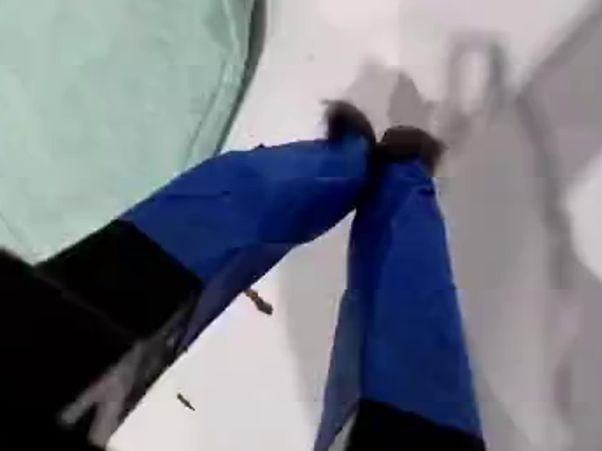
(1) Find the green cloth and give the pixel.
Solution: (39, 7)
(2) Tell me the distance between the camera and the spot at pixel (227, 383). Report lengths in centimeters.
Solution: 21.0
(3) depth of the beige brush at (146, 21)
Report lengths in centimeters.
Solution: Beige brush not visible.
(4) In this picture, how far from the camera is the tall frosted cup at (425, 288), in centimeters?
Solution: Not in the image.
